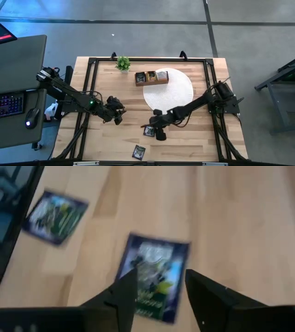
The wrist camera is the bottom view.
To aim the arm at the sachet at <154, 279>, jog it 0.006 meters left and 0.020 meters down.
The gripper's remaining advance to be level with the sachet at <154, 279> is 0.026 meters.
